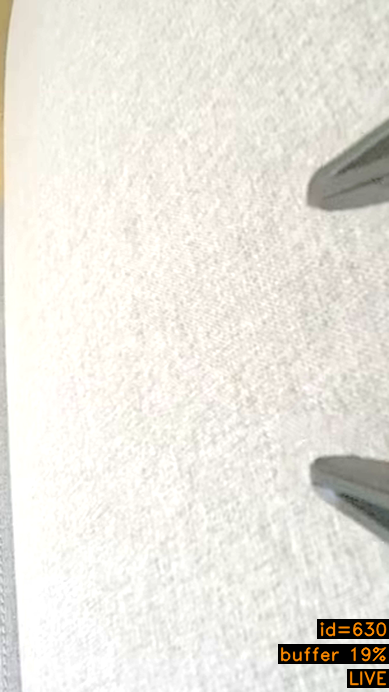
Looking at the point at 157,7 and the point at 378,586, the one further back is the point at 157,7.
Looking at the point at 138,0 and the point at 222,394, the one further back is the point at 138,0.
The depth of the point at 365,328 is 5 in.
